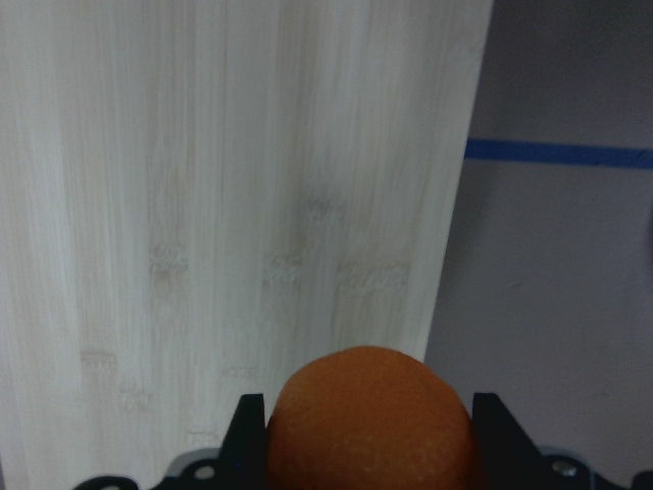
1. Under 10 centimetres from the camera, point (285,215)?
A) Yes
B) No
B) No
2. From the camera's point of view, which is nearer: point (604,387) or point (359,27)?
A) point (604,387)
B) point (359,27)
B) point (359,27)
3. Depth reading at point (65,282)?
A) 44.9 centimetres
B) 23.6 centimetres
B) 23.6 centimetres
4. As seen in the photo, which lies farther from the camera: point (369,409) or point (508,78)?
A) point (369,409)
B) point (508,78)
B) point (508,78)
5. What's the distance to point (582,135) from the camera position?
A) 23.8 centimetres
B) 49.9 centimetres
A) 23.8 centimetres
